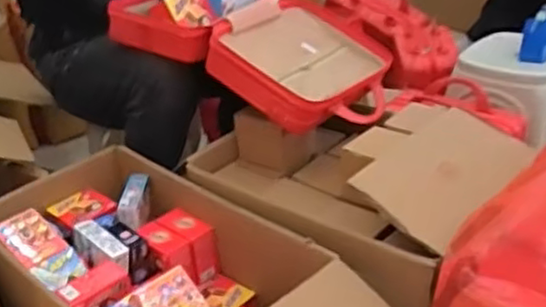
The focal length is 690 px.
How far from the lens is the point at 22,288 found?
0.98 meters

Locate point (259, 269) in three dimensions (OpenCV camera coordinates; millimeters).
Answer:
(-23, 199, 1177)

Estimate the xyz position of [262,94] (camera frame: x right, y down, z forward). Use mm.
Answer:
(-19, -100, 1171)

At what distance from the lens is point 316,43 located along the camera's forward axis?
1326 mm

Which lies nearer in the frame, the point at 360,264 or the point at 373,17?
the point at 360,264

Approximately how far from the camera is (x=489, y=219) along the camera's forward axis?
0.90 m

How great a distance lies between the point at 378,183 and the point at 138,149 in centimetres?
55.7

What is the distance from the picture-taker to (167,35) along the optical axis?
4.080 ft

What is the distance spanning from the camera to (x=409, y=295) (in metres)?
0.94

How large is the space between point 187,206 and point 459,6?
164.2 centimetres

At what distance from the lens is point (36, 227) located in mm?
1111

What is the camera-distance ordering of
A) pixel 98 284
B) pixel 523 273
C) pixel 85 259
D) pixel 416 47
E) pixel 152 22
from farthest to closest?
pixel 416 47, pixel 152 22, pixel 85 259, pixel 98 284, pixel 523 273

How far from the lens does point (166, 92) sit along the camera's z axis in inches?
51.10

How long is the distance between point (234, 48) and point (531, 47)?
734 millimetres

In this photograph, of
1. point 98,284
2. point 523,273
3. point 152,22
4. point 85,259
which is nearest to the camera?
point 523,273

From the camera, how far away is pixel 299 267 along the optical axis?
1.12 m

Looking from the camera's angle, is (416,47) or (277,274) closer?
(277,274)

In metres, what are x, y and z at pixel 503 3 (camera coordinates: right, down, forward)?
(0.706, -0.456, 2.208)

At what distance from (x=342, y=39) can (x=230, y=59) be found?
0.28 meters

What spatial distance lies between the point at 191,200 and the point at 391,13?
3.570 ft

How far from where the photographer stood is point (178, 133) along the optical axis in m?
1.38

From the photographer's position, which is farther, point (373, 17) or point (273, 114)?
point (373, 17)

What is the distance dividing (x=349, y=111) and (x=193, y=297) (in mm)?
474
